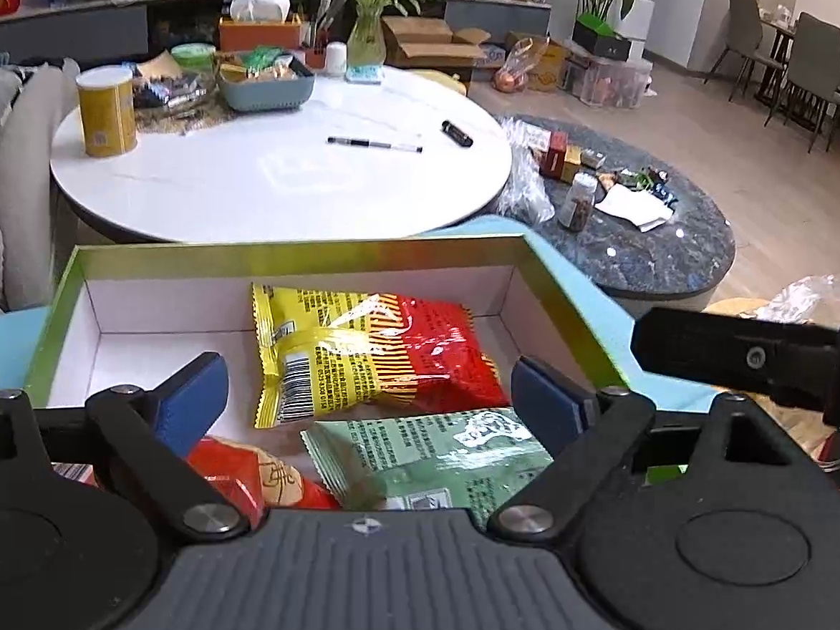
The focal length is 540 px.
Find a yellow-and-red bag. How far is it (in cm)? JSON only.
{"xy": [332, 350], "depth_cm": 26.5}
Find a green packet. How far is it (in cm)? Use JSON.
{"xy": [472, 459], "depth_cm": 21.3}
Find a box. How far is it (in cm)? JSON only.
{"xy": [134, 314], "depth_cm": 30.4}
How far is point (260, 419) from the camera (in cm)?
24.9
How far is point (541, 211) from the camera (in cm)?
80.7
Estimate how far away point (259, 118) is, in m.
0.86
